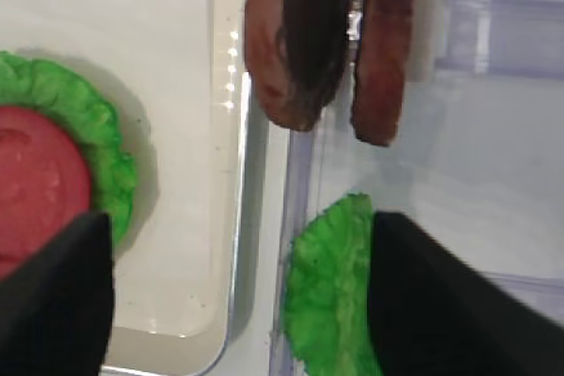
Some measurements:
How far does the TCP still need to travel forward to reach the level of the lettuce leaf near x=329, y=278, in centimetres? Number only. 13.9
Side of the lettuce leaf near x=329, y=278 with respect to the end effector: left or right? right
